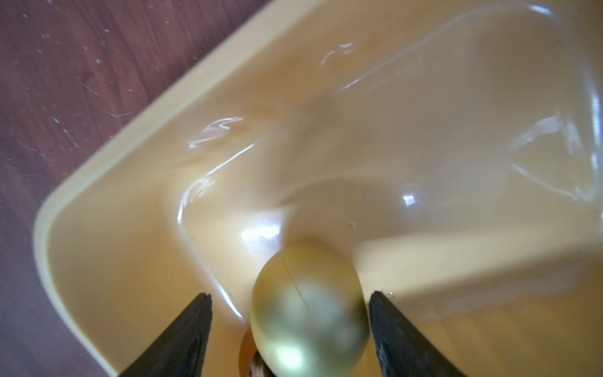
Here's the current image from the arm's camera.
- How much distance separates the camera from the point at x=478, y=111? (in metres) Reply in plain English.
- The range from the camera to the point at x=478, y=111 is 0.093 metres.
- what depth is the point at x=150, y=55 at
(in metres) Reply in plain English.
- The camera is separated from the point at x=150, y=55 by 0.113 metres.
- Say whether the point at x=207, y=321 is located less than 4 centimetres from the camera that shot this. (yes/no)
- No.
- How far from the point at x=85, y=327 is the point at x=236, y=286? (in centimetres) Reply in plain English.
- The vector from the point at x=236, y=286 to the point at x=85, y=327 has a length of 7.9 centimetres.
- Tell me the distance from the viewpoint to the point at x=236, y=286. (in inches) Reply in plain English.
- In camera coordinates, the point at x=236, y=286 has a depth of 6.0 inches.
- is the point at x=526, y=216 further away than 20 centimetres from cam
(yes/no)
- No.
